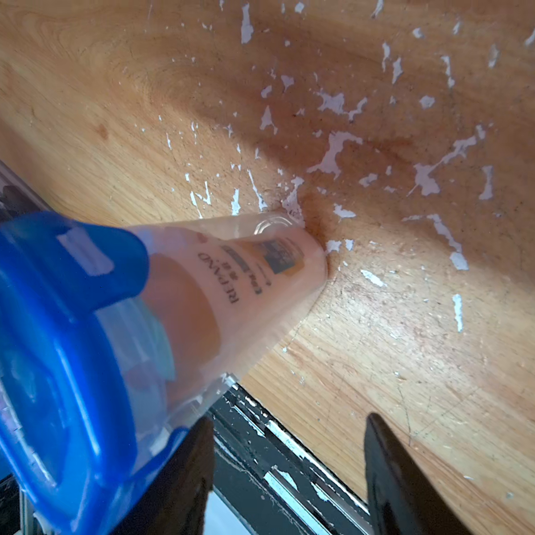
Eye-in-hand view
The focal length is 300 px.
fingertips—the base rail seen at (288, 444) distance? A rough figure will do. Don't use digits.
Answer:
seventeen centimetres
